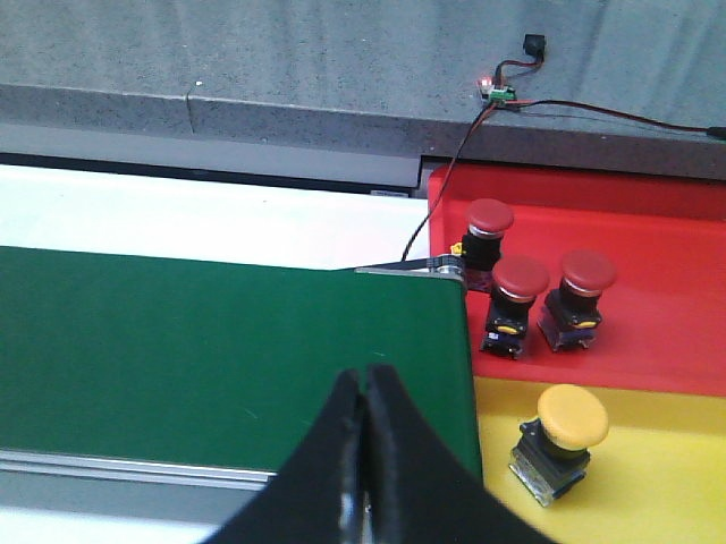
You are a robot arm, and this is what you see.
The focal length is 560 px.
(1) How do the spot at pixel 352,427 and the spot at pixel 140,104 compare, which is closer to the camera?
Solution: The spot at pixel 352,427.
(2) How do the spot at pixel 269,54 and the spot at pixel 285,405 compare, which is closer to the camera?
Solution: The spot at pixel 285,405.
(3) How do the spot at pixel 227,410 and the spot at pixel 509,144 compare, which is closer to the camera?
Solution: The spot at pixel 227,410.
